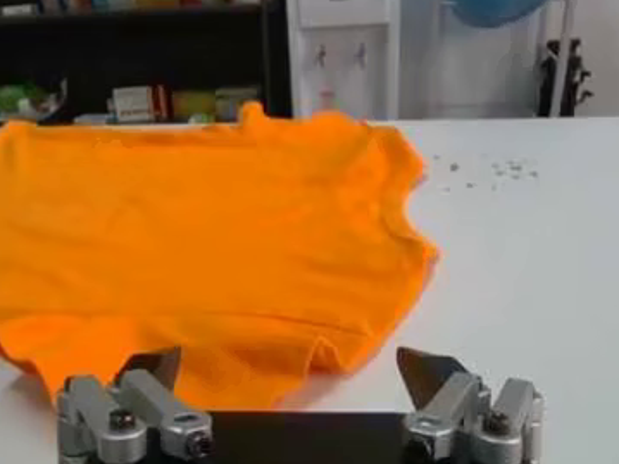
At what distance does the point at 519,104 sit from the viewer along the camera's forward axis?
195.1 centimetres

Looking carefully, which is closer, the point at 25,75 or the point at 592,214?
the point at 592,214

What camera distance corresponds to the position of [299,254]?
0.395 meters

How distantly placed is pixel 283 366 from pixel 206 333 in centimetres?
4.8

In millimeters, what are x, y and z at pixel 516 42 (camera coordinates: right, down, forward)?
(657, -608, 1856)

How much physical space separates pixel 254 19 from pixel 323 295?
1671mm

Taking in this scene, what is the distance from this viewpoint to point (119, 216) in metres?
0.456

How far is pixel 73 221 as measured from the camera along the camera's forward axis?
0.451 metres

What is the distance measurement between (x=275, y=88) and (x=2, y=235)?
5.156 ft

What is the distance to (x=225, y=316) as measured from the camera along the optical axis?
0.323 m

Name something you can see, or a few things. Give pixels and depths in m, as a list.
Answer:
- shirt (137, 232): 0.433 m

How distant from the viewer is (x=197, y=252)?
404 millimetres

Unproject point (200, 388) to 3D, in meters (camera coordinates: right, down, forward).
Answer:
(-0.055, 0.078, 0.280)

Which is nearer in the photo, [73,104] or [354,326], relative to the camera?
[354,326]

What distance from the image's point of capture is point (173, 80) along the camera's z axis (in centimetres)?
195.8

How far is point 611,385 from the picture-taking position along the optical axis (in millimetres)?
280

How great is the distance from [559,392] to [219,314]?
0.179 meters

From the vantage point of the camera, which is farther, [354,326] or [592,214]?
[592,214]
